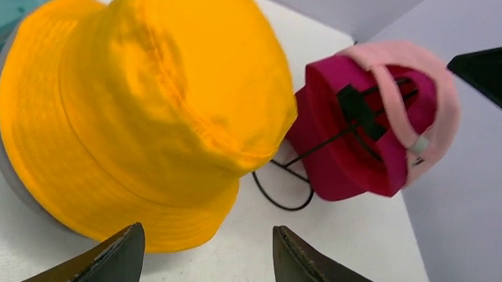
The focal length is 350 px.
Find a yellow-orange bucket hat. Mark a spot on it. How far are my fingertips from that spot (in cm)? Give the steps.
Where the fingertips would meet: pixel (209, 230), depth ≈ 14.9 cm
Yellow-orange bucket hat: pixel (144, 100), depth ≈ 19.5 cm
Forward = object depth - fingertip depth = 19.5 - 14.9 = 4.6 cm
Right of the fingertips ≈ -3.8 cm
Down from the fingertips ≈ -6.8 cm
Total distance = √(forward² + right² + down²) = √(4.6² + (-3.8)² + (-6.8)²) = 9.0 cm
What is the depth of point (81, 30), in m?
0.221
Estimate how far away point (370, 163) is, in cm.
45.9
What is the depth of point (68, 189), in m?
0.240
